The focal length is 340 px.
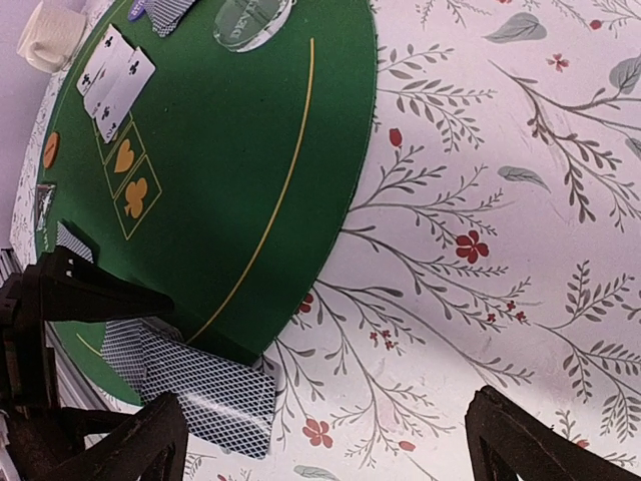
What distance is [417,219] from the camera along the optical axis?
14.9 centimetres

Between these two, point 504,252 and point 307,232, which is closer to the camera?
point 504,252

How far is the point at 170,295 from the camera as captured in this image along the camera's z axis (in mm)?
212

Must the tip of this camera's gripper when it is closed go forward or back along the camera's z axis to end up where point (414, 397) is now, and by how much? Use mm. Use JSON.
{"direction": "forward", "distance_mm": 50}

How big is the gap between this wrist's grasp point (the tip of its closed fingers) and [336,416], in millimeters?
76

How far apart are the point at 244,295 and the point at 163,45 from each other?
0.231m

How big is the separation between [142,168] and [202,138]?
0.223 feet

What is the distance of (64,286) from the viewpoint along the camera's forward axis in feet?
0.395

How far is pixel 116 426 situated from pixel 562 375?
0.262 metres

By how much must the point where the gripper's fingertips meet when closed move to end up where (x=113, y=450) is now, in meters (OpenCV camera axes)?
(-0.049, -0.003, -0.035)

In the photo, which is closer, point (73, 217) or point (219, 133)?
point (219, 133)

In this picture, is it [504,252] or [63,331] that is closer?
[504,252]

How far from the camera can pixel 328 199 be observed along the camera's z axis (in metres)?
0.167

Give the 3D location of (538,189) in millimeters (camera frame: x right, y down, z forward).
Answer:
(93, -21, 126)

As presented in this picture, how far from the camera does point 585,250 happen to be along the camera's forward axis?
11.5cm

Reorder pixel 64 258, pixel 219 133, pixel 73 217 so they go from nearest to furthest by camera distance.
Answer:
1. pixel 64 258
2. pixel 219 133
3. pixel 73 217

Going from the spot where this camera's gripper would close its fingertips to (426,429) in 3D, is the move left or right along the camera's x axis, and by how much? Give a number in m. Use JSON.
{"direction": "right", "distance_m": 0.048}

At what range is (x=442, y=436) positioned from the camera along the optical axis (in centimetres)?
13.5

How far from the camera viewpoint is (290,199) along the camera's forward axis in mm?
176

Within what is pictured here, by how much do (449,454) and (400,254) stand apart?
0.331 feet

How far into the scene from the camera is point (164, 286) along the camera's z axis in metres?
0.216

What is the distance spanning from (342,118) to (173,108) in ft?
0.459

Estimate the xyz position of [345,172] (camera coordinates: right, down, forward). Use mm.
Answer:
(11, -32, 165)

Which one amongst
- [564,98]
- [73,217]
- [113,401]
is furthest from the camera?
[73,217]

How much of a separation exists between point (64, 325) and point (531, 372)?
0.413 m

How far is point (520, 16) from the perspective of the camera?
5.09 inches

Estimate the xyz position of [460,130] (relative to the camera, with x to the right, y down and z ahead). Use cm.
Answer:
(6.3, -4.9, 14.3)
